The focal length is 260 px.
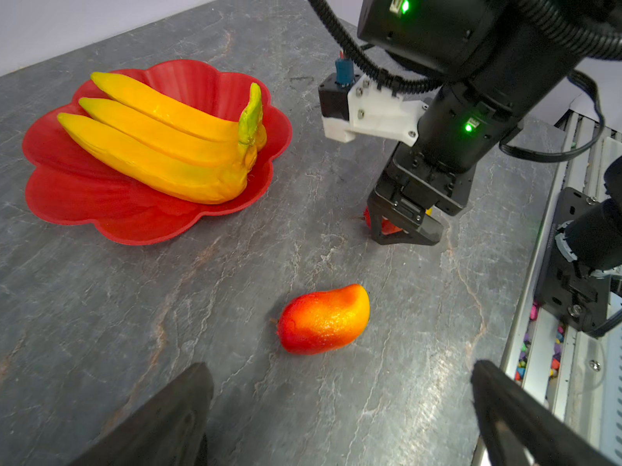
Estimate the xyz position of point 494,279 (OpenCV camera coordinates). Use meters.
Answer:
(0.210, 0.049, 0.281)

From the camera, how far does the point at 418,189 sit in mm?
197

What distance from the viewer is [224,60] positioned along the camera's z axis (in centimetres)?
45.4

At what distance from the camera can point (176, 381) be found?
85 mm

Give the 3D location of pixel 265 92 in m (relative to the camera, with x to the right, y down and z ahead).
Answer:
(-0.055, -0.167, 0.336)

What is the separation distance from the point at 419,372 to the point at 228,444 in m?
0.17

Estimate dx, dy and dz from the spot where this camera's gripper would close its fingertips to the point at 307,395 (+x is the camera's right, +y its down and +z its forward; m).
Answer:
(-0.009, 0.079, 0.130)

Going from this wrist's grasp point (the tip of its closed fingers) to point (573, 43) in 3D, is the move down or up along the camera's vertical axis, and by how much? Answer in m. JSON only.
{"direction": "up", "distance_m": 0.134}

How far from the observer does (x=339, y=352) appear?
0.24 meters

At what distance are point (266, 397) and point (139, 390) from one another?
101 millimetres

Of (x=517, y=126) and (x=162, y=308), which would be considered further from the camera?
(x=162, y=308)

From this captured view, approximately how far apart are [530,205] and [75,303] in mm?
526

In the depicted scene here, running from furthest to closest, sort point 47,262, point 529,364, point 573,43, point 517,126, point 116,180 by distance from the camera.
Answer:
1. point 116,180
2. point 47,262
3. point 529,364
4. point 517,126
5. point 573,43

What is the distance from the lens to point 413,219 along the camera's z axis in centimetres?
20.3

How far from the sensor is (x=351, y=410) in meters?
0.22

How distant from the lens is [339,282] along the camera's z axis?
0.896 ft

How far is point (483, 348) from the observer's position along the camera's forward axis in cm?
24.5

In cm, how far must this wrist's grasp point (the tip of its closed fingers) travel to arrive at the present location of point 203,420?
4.6

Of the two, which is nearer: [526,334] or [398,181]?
[398,181]

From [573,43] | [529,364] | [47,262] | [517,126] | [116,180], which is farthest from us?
[116,180]

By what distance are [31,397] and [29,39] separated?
18.51 inches

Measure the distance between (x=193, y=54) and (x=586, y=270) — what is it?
62.8cm

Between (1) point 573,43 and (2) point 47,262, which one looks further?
(2) point 47,262

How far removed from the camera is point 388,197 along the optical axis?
20.4 cm

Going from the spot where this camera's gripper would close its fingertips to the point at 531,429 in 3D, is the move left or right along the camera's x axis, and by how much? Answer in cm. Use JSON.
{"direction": "right", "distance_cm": 4.8}

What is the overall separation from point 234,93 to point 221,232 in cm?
18.1

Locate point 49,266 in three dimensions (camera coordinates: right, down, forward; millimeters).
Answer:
(-245, 30, 272)
